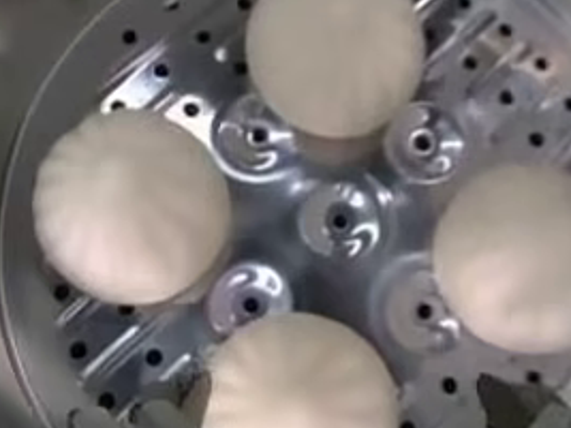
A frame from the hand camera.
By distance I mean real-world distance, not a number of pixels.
- Straight-line distance, the point at x=67, y=9 to the point at x=152, y=272?
- 11.9cm
- What's the distance from my viewpoint to the point at x=187, y=339?
- 28.7cm
- The point at x=221, y=317 — depth?
- 28.9cm
- What's the spatial distance between the point at x=221, y=317 and the point at x=274, y=185?
- 6.0cm
- What depth does the camera see the point at x=364, y=182 at?
- 30.4cm
- I'd like the distance from the camera to the point at x=67, y=9.
- 29.8cm
